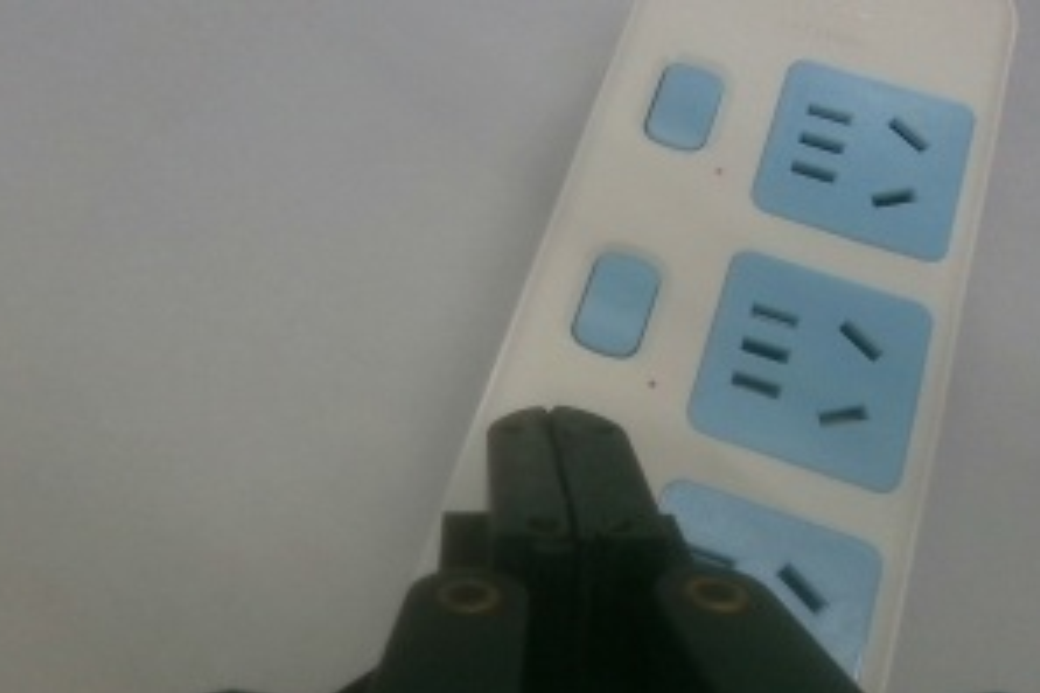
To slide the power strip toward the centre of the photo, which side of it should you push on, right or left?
right
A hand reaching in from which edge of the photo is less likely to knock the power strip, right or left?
left
